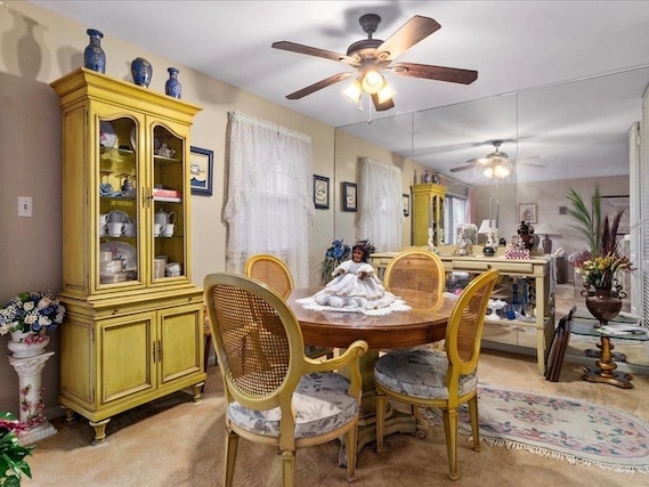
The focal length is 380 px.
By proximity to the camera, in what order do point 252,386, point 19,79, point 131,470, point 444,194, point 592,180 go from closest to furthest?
point 252,386, point 131,470, point 19,79, point 592,180, point 444,194

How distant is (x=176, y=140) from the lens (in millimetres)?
2631

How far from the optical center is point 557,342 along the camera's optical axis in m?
2.96

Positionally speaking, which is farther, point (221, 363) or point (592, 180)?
point (592, 180)

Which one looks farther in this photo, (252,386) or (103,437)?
(103,437)

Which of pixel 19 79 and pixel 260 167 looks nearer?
pixel 19 79

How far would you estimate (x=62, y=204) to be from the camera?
7.83ft

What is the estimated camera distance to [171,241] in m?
2.66

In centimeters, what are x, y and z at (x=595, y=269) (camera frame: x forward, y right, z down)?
(289, 211, 20)

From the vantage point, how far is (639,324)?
9.98ft

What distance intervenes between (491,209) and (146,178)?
3.01 metres

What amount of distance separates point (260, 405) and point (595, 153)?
3.46 meters

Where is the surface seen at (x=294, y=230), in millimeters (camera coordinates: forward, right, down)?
(3962, -307, -130)

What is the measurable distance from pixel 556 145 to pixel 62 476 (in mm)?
4187

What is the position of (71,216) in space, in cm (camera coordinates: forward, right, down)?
(229, -150, -16)

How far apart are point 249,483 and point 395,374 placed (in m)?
0.81

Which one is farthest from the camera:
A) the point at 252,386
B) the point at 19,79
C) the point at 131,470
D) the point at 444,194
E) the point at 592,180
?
the point at 444,194

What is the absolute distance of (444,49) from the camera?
270 cm

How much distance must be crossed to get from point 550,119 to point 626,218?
1.07 meters

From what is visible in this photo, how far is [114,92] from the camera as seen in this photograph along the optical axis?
2.23 meters

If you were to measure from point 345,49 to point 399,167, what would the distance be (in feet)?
6.24

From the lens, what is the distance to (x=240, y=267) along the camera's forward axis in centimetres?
345

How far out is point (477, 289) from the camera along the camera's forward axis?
1.64 meters
